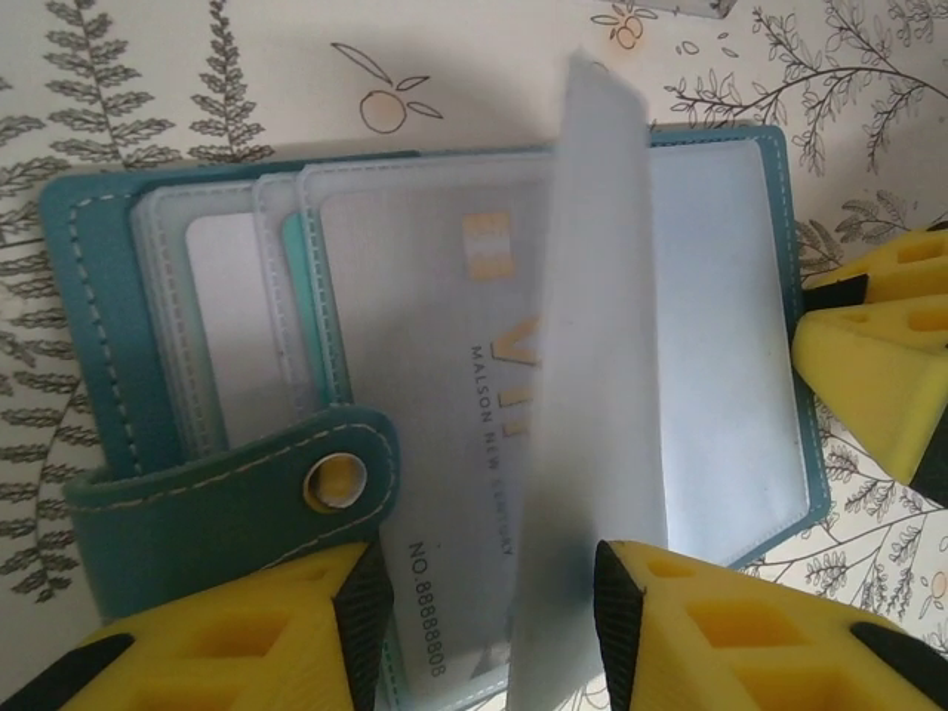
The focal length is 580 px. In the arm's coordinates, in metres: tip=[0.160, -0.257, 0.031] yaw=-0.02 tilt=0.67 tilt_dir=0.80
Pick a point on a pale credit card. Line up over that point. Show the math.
Pale credit card: at (431, 416)
Where the gripper would land: (459, 548)
Gap right in the picture ~ -0.005 m
Gap up in the picture ~ 0.024 m
Picture right, in the arm's axes = (cos(yaw), sin(yaw)) = (cos(-0.02), sin(-0.02)) = (1.000, -0.020)
Picture up, in the arm's axes = (-sin(yaw), cos(yaw)) = (0.020, 1.000)
Move = gap right * picture right + gap up * picture up = -0.005 * (1.000, -0.020) + 0.024 * (0.020, 1.000) = (-0.005, 0.024) m
New position = tip + move = (0.160, -0.257) + (-0.005, 0.024) = (0.155, -0.233) m
Length of the move = sqrt((-0.005)**2 + 0.024**2) = 0.025 m
Lined up before moving (within 0.02 m)? 0.025 >= 0.02, so no
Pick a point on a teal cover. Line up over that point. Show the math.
Teal cover: at (89, 296)
Where the gripper would land: (459, 548)
Gap right in the picture ~ -0.056 m
Gap up in the picture ~ 0.043 m
Picture right, in the arm's axes = (cos(yaw), sin(yaw)) = (cos(-0.02), sin(-0.02)) = (1.000, -0.020)
Picture up, in the arm's axes = (-sin(yaw), cos(yaw)) = (0.020, 1.000)
Move = gap right * picture right + gap up * picture up = -0.056 * (1.000, -0.020) + 0.043 * (0.020, 1.000) = (-0.055, 0.044) m
New position = tip + move = (0.160, -0.257) + (-0.055, 0.044) = (0.105, -0.213) m
Length of the move = sqrt((-0.055)**2 + 0.044**2) = 0.070 m
Lined up before moving (within 0.02 m)? 0.070 >= 0.02, so no
